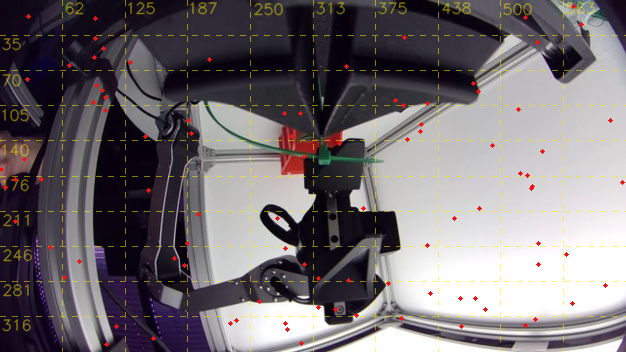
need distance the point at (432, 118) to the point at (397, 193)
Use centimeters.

Around 33.5 centimeters.

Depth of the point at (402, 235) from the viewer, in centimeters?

Around 85.5 centimeters.

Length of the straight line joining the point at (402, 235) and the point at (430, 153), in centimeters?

Around 34.7 centimeters.

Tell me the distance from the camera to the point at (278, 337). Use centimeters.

Around 67.7 centimeters.

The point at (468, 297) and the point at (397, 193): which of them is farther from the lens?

The point at (397, 193).

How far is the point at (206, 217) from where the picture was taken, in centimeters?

Around 69.2 centimeters.

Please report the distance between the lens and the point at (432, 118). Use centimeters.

Around 67.0 centimeters.

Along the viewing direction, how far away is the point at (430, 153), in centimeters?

Around 71.0 centimeters.

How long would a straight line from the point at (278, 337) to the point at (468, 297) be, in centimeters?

Around 68.1 centimeters.

